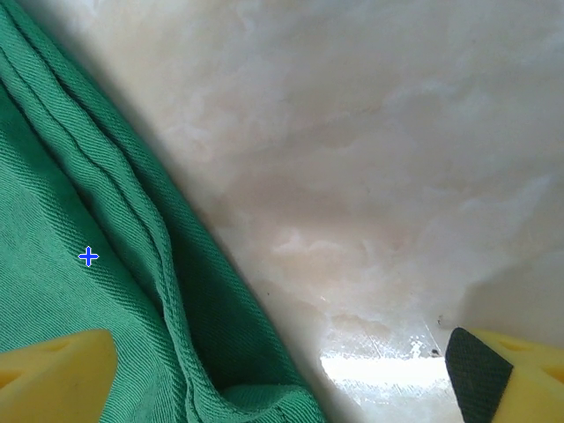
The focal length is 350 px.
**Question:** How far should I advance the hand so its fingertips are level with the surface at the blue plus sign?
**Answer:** 1.9 inches forward.

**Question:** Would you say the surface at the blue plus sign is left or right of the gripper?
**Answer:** Left, judging by the image.

